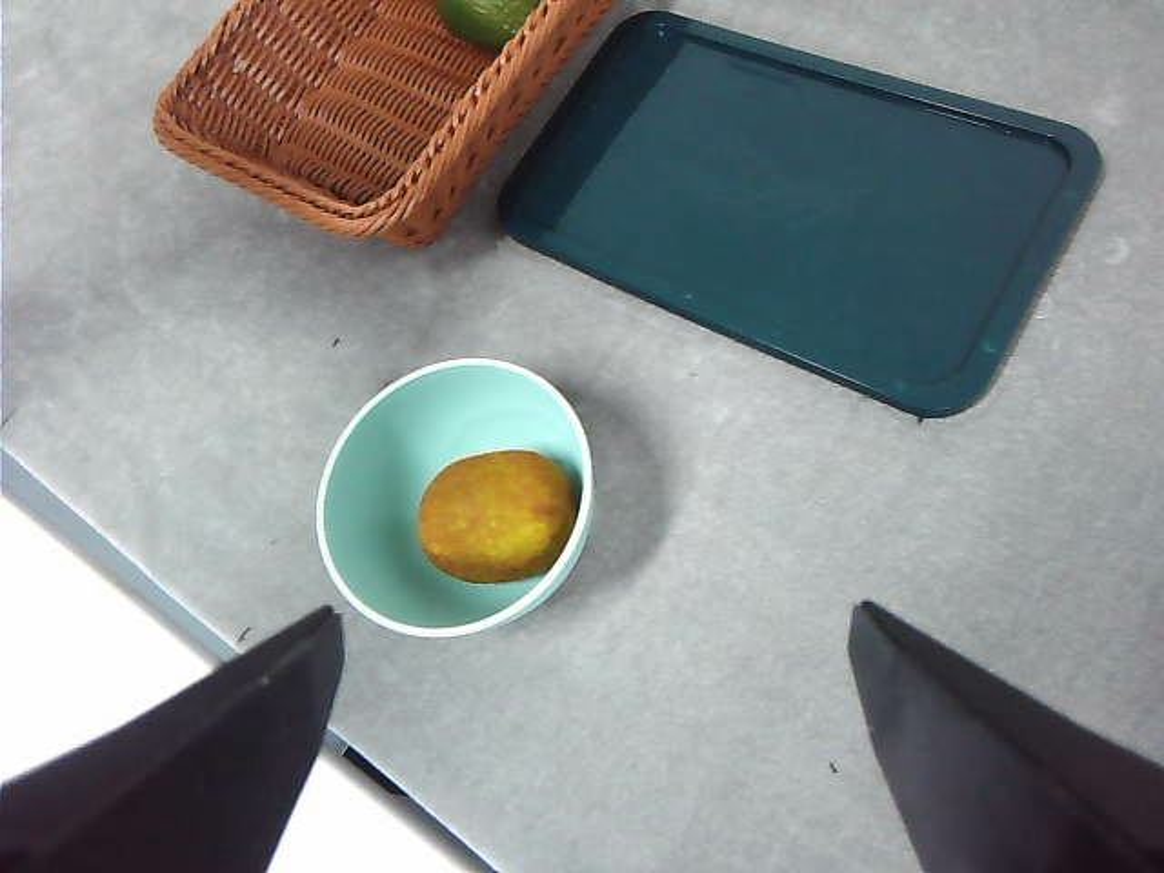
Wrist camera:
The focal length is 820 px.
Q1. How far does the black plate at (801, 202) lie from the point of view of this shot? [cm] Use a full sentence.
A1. Measured from the camera, the black plate at (801, 202) is 41.2 cm away.

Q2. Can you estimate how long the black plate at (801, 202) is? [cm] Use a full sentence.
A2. A ruler laid along the black plate at (801, 202) would read about 27.2 cm.

